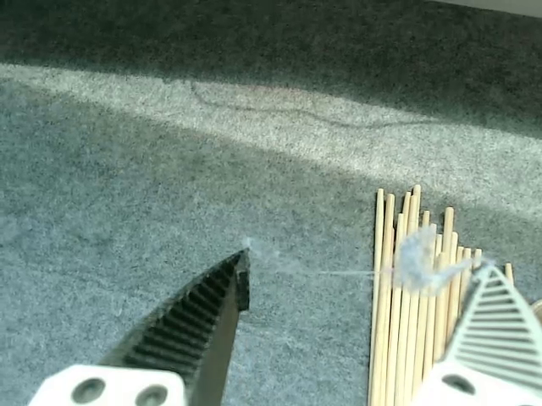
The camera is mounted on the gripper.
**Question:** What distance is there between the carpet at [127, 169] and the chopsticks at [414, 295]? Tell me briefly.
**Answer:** About 23.2 cm, straight-line.

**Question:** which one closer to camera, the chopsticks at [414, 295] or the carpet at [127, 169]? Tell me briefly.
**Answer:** The chopsticks, I think.

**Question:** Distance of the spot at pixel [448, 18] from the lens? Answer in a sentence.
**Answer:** I'd estimate 31.1 cm.

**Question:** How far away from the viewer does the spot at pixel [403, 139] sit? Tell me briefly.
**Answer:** Estimated at 29.0 cm.

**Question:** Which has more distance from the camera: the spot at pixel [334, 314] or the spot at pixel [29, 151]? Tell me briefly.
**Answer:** The spot at pixel [29, 151], I'd say.

